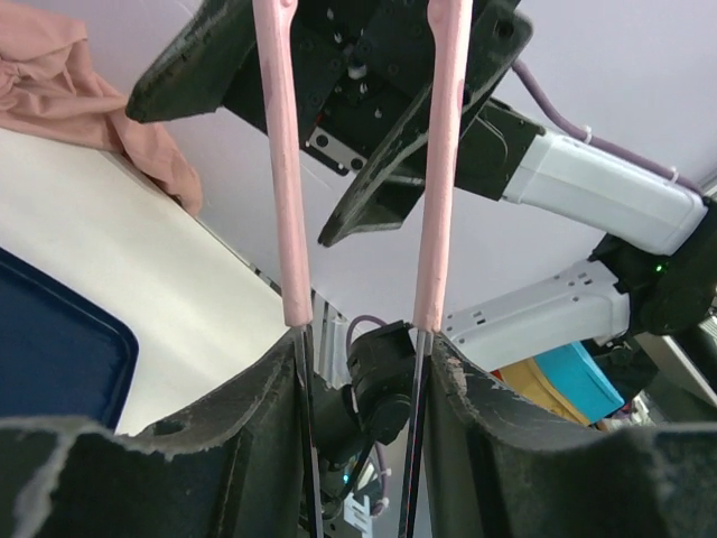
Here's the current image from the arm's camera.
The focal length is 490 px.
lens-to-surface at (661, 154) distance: 26.8 inches
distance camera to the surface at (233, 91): 8.5 inches
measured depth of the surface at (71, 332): 14.1 inches
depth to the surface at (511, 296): 17.7 inches
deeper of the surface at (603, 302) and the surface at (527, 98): The surface at (527, 98)
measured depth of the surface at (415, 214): 28.4 inches
